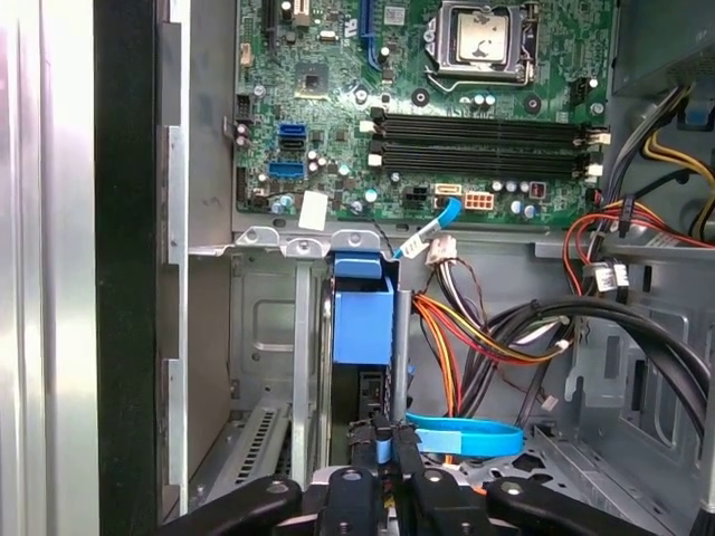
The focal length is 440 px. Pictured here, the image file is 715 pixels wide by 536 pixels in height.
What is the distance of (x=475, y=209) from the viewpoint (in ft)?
0.980

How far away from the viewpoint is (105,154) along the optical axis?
138 millimetres

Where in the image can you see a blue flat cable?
(465, 437)

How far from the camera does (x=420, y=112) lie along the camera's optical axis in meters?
0.296

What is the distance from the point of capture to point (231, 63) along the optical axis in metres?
0.287

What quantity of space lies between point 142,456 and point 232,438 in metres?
0.135

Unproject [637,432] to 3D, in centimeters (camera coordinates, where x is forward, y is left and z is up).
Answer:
(25.9, -16.6, -9.5)

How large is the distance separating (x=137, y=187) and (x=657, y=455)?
0.289 m

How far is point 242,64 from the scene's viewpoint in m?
0.288

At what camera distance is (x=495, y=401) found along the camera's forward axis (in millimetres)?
328

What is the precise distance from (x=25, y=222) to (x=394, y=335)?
29.4 cm

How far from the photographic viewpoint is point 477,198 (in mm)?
293

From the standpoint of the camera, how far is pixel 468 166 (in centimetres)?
29.5

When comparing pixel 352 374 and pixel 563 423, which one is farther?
pixel 563 423

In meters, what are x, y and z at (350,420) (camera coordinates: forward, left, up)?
(0.169, 0.003, -0.056)

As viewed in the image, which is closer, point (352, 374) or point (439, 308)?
point (352, 374)

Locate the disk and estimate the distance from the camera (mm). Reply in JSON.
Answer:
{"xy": [362, 319], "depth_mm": 162}

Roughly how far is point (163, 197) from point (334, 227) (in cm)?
16.5

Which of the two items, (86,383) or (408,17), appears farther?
(86,383)
